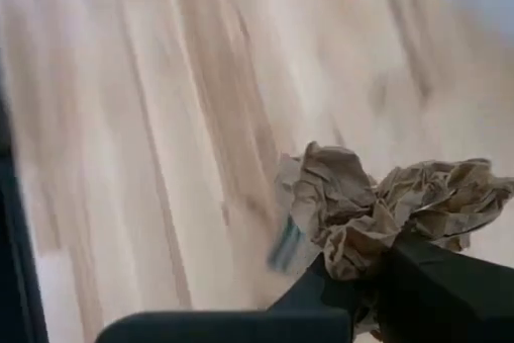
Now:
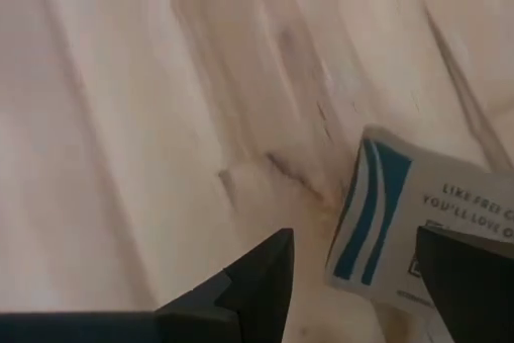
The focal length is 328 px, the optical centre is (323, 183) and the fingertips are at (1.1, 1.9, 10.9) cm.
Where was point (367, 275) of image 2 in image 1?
[284, 264]
